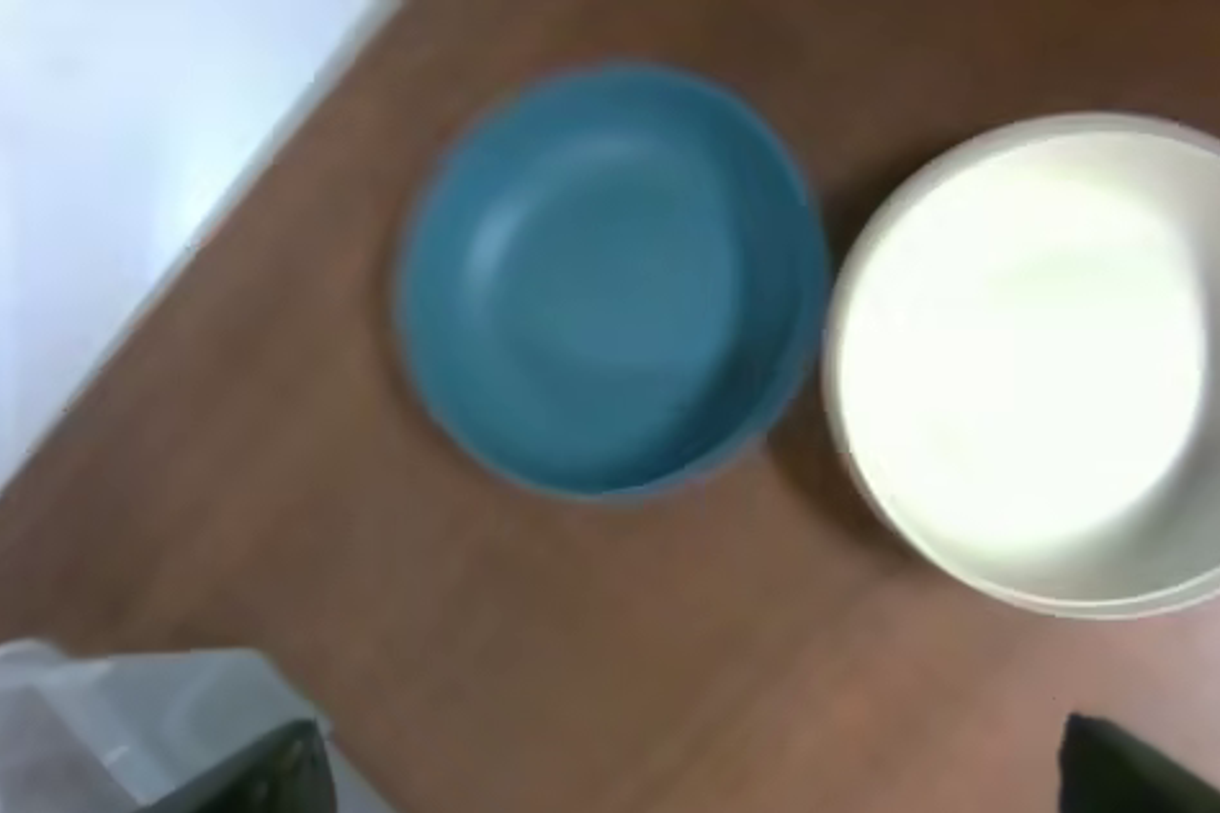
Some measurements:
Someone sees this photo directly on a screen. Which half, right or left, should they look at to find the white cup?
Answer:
Right.
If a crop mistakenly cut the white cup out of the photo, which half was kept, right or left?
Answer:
Left.
